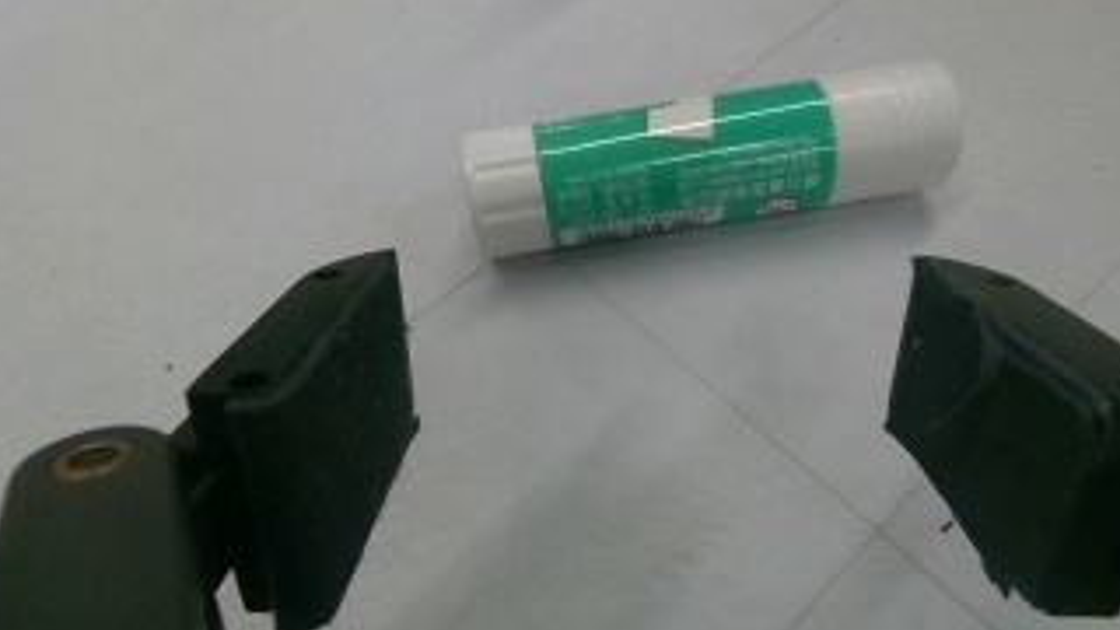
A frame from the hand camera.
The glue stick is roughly 24mm across.
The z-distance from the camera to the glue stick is 146mm.
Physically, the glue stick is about 96mm in length.
